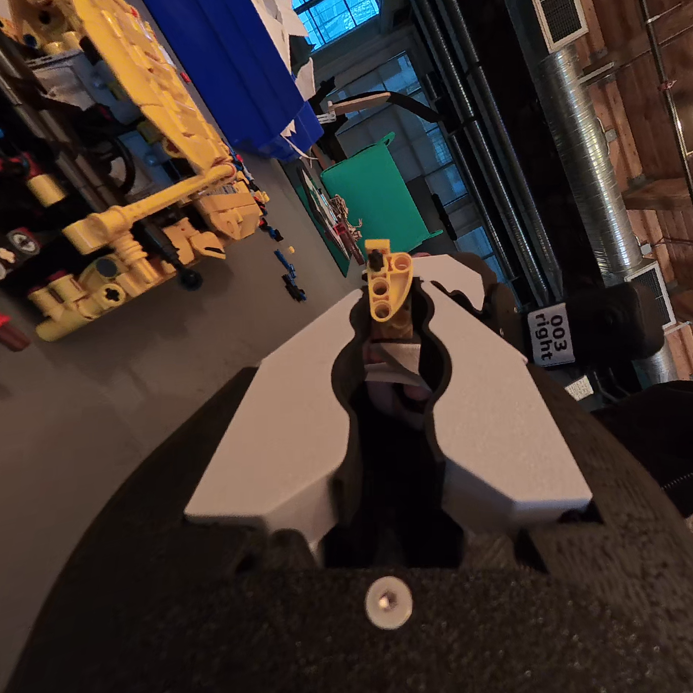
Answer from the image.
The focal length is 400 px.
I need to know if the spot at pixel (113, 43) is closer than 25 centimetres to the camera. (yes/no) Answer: yes
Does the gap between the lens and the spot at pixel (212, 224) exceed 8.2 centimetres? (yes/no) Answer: yes
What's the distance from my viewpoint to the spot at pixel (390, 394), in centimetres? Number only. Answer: 27.1
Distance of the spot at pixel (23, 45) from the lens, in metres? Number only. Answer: 0.163
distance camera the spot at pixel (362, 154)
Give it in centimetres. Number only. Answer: 138.3
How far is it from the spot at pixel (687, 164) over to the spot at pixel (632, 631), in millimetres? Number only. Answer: 3507
